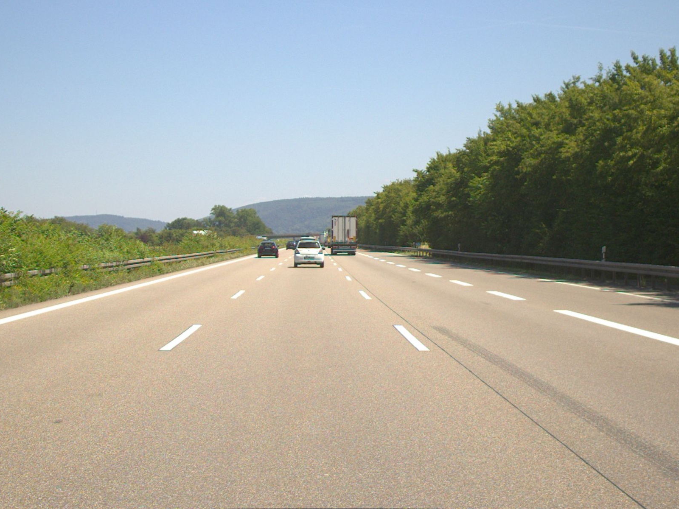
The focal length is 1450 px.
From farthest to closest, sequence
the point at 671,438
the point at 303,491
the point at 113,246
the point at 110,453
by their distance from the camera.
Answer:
1. the point at 113,246
2. the point at 671,438
3. the point at 110,453
4. the point at 303,491

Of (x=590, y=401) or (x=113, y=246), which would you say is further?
(x=113, y=246)

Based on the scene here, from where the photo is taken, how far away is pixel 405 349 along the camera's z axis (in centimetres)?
1988

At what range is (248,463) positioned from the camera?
9742mm

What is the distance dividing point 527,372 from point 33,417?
6381 millimetres

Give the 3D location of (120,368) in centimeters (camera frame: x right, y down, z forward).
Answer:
(-254, 132, 1684)

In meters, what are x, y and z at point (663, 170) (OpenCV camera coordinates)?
(12.01, -3.10, 53.98)

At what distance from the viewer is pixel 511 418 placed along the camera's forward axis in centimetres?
1234

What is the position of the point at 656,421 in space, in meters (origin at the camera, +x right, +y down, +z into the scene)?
(2.64, 1.38, 12.13)

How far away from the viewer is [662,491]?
28.6 feet

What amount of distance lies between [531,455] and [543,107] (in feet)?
231

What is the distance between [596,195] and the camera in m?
66.5

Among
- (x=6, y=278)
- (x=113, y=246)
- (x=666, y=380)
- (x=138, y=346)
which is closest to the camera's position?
(x=666, y=380)

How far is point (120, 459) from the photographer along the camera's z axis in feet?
32.5

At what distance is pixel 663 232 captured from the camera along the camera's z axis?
181ft

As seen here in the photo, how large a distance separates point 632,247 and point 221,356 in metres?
41.8

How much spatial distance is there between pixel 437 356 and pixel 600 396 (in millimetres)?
4749

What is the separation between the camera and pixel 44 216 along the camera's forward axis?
147 feet

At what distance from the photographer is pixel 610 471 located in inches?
377

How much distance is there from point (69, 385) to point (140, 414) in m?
2.40

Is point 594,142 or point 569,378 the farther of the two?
point 594,142

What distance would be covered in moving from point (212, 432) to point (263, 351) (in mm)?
7976

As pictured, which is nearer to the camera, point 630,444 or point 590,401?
point 630,444
